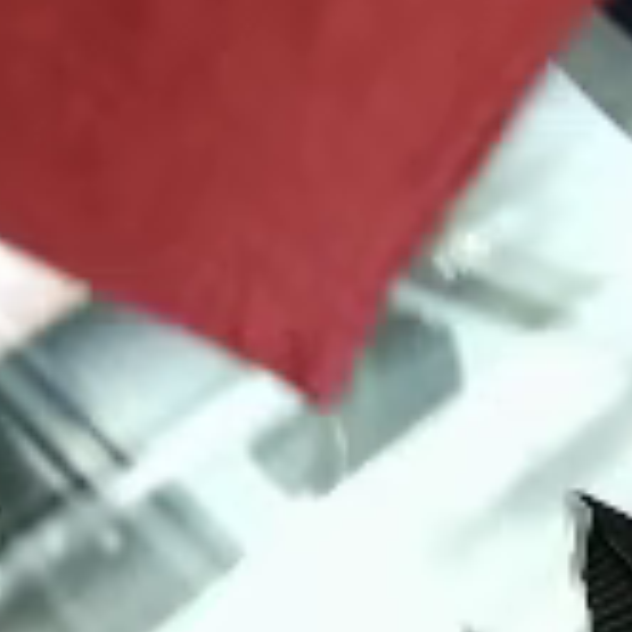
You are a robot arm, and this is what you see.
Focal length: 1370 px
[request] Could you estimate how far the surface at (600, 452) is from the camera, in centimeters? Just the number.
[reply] 38.6
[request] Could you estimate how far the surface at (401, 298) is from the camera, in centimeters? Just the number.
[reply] 28.7
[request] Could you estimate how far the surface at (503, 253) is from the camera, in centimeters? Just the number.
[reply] 30.3
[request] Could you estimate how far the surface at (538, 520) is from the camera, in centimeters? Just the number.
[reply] 37.9
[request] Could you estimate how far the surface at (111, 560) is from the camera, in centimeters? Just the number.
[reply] 25.6
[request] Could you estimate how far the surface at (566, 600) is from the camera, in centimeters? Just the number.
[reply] 42.4
